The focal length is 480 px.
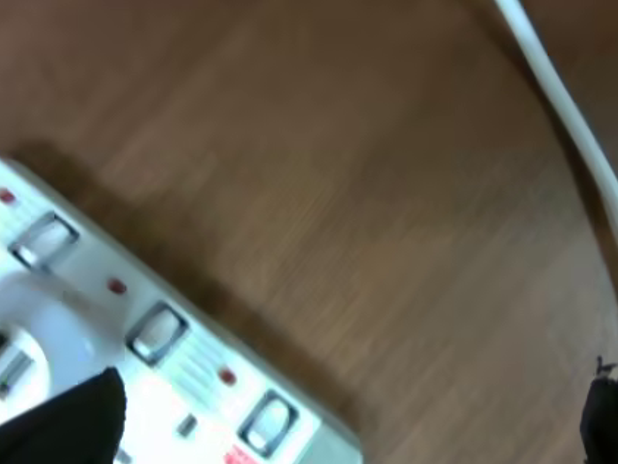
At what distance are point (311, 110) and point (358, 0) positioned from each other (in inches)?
2.20

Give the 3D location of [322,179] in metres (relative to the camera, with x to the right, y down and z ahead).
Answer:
(0.006, -0.023, 0.210)

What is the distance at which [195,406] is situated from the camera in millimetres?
182

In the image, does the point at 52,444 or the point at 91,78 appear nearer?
the point at 52,444

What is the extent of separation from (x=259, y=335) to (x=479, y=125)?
134mm

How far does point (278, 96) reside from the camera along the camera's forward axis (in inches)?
8.38

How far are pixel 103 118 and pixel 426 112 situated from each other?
142 mm

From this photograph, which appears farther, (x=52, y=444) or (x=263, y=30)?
(x=263, y=30)

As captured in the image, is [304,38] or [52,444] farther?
[304,38]

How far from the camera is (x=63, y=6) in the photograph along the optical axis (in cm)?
22.0

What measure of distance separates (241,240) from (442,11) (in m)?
0.138

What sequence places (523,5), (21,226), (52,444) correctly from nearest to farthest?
1. (52,444)
2. (21,226)
3. (523,5)

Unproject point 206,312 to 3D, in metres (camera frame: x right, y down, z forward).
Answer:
(-0.043, 0.034, 0.208)

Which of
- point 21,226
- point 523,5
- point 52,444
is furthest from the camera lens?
point 523,5

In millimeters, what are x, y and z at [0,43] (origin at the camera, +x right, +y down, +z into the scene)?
(-134, -83, 220)

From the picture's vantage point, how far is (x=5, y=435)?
7.1 cm

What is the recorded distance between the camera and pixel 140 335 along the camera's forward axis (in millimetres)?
184

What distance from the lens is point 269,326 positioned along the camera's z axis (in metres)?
0.207

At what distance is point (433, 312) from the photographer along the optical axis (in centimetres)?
20.4

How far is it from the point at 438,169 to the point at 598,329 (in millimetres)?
101

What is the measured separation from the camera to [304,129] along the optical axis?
0.693 ft

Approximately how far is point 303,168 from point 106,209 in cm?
8.6

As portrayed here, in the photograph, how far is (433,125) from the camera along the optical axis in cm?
20.8
